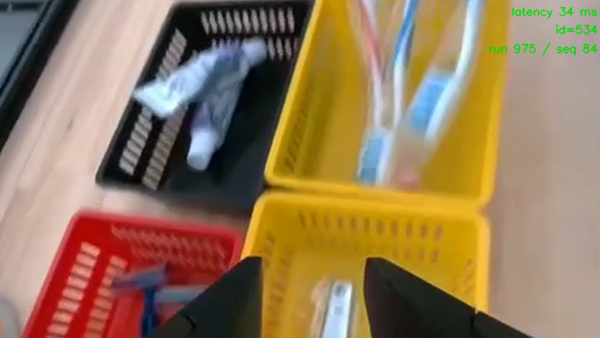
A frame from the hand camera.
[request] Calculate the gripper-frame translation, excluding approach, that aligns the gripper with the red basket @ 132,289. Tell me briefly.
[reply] Roughly 10.3 centimeters left and 9.1 centimeters down.
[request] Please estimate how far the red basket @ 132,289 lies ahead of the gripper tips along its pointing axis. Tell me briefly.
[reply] Roughly 14.8 centimeters ahead of the tips.
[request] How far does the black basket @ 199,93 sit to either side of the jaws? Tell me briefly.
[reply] Maybe 6.2 centimeters left.
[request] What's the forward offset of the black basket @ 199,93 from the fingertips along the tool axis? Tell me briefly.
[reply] About 20.3 centimeters.
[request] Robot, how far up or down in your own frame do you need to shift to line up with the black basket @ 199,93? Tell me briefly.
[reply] 2.6 centimeters up in the wrist view.
